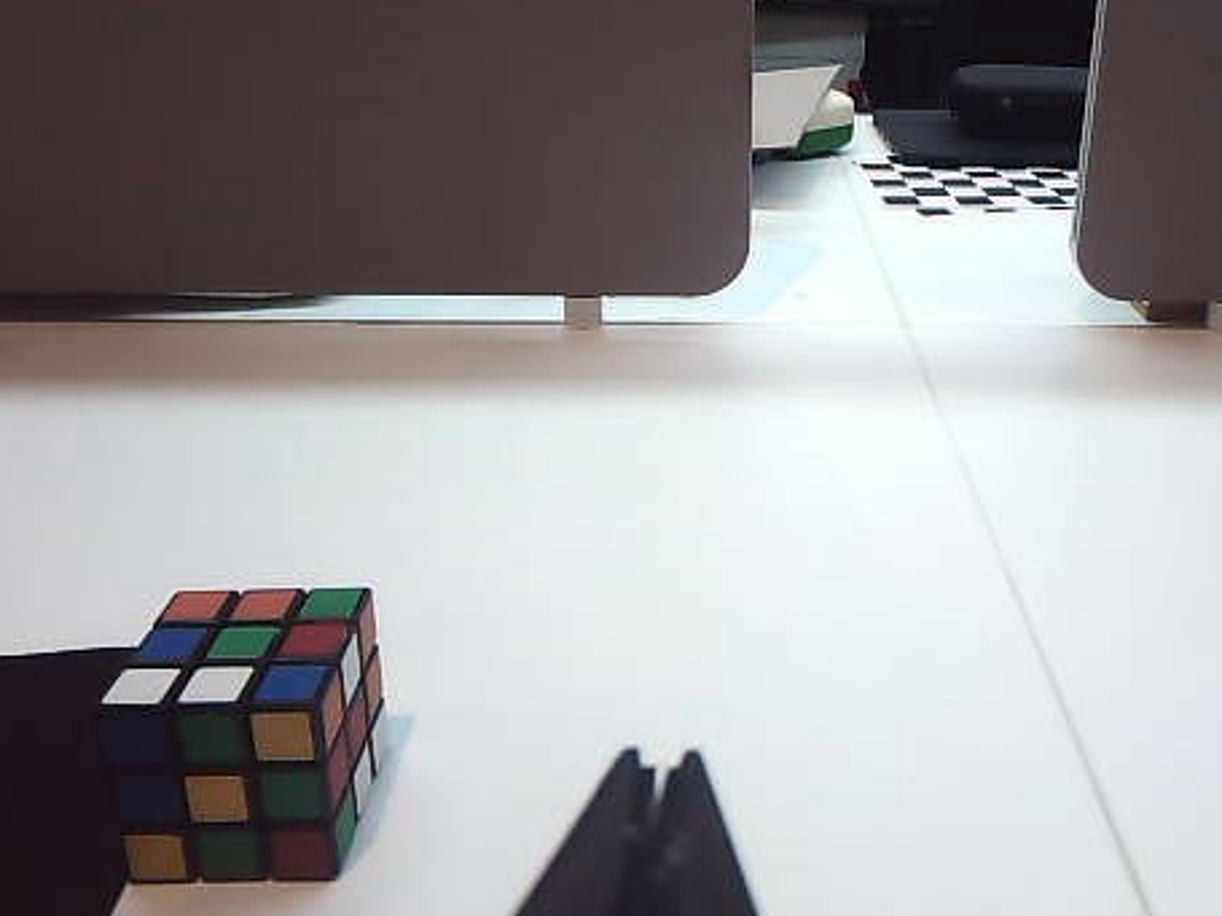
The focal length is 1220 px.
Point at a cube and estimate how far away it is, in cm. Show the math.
Position in the image: (243, 710)
Edge pixels: (238, 592), (243, 880)
Size in the image = sqrt((243 - 238)^2 + (880 - 592)^2) = 288 px
Physical size ≈ 7.8 cm
Distance from the camera = focal length * physical size / size in the image = 1220 * 7.8 / 288 = 33.0 cm
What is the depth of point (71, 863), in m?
0.333
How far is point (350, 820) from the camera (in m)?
0.343
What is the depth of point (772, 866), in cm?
34.3
